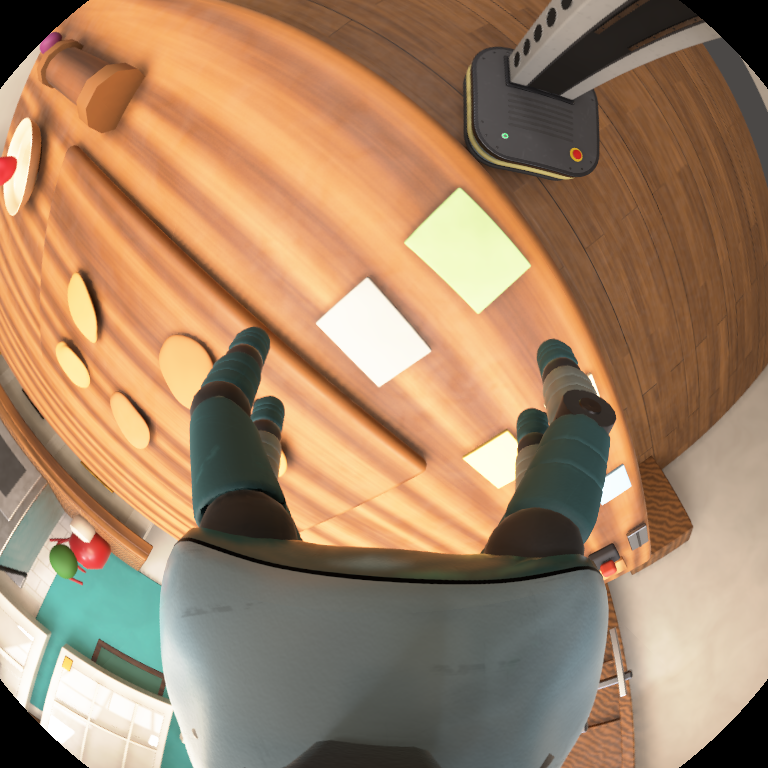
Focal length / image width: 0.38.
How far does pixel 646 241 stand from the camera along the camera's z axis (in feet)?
2.734

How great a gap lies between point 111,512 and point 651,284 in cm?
294.7

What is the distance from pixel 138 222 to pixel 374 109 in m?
0.265

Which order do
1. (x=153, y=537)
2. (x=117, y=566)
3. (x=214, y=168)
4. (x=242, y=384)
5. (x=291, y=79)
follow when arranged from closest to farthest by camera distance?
1. (x=242, y=384)
2. (x=291, y=79)
3. (x=214, y=168)
4. (x=117, y=566)
5. (x=153, y=537)

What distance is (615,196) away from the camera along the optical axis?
76.8cm

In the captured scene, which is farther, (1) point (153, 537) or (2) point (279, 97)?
(1) point (153, 537)

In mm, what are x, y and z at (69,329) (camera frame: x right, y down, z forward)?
(-525, -91, 276)

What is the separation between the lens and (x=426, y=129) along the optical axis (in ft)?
0.579

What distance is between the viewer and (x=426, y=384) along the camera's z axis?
308 mm

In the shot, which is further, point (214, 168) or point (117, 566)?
point (117, 566)

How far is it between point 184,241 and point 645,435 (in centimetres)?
239.2

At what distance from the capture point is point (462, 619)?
25 mm

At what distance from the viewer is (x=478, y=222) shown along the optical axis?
211mm

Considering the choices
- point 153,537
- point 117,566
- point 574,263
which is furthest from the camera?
point 153,537

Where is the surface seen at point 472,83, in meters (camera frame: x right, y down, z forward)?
(0.257, -0.874, 0.495)

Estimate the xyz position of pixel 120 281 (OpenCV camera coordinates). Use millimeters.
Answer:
(-318, -124, 235)

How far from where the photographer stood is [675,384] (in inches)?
46.86

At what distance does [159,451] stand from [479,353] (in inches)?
20.69

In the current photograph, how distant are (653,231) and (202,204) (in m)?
1.623

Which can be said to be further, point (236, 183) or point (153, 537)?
point (153, 537)

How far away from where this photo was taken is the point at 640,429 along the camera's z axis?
4.578 feet

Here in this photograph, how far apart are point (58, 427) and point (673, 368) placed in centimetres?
286.4

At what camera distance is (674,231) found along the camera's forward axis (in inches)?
29.91
